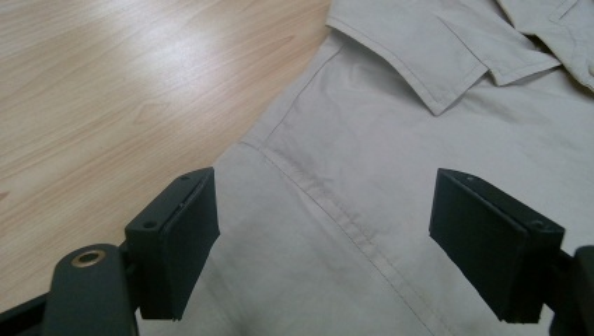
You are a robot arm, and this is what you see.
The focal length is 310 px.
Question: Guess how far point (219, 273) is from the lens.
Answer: The depth is 11.9 centimeters.

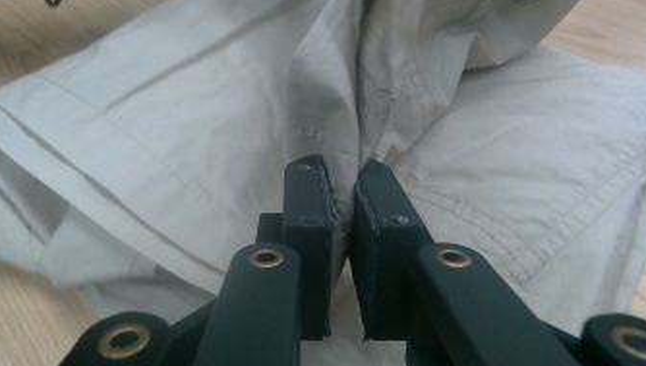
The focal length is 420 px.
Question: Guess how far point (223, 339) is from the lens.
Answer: The depth is 5.3 centimeters.

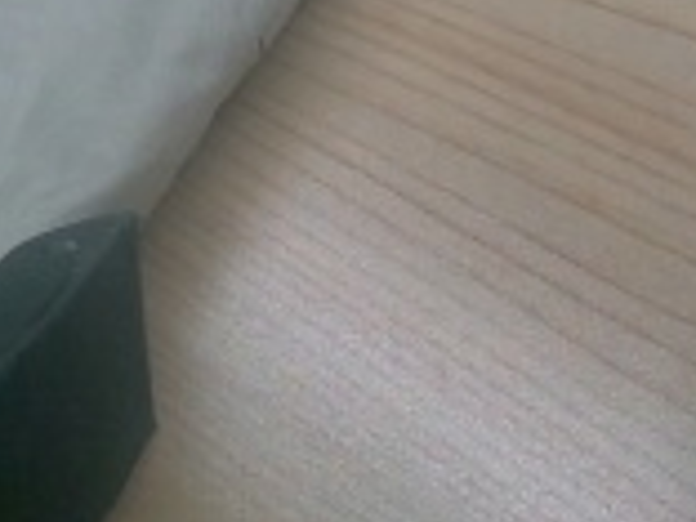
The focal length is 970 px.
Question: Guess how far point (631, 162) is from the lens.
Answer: The depth is 11.6 centimeters.

